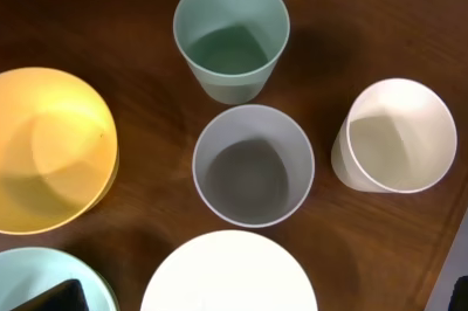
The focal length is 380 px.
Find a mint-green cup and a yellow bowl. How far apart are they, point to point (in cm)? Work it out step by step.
Mint-green cup: at (232, 23), depth ≈ 30.4 cm
Yellow bowl: at (29, 156), depth ≈ 30.3 cm
Offset across the image ≈ 19.4 cm
Depth offset = 30.4 - 30.3 = 0.1 cm
Straight-line distance = sqrt(offset across the image^2 + depth offset^2) = sqrt(19.4^2 + 0.1^2) = 19.4 cm
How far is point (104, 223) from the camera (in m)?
0.302
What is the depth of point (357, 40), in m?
0.354
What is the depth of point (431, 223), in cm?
32.6
